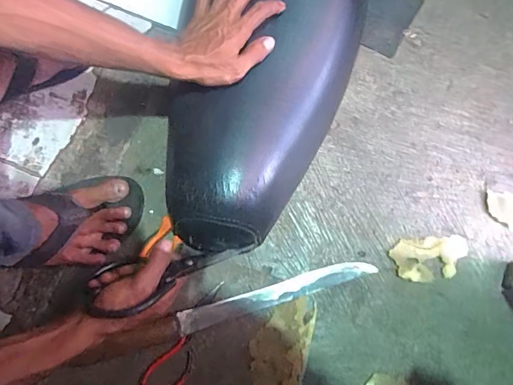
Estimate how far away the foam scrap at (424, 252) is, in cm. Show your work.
Endpoints: (388, 256), (468, 249)
Physical span ≈ 12.0 cm
Span in pixels = √((468 − 388)² + (256 − 249)²) = 80 px
Focal length ≈ 390 px
Depth = focal length × physical span ÷ span in pixels = 390 × 12.0 ÷ 80 = 58.5 cm
